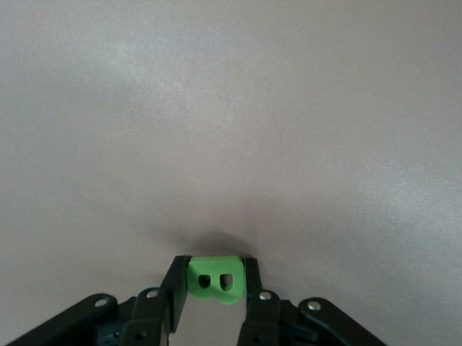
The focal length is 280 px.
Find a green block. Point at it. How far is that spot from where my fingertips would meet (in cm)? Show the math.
Where the fingertips would meet: pixel (215, 281), depth ≈ 16.4 cm
Green block: pixel (217, 277), depth ≈ 14.7 cm
Forward = object depth − fingertip depth = 14.7 − 16.4 = -1.7 cm
Right of the fingertips ≈ 0.2 cm
Down from the fingertips ≈ -0.9 cm
Distance = √(forward² + right² + down²) = √((-1.7)² + 0.2² + (-0.9)²) = 1.9 cm
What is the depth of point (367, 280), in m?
0.155
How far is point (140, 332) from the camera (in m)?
0.087
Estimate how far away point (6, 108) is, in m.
0.154
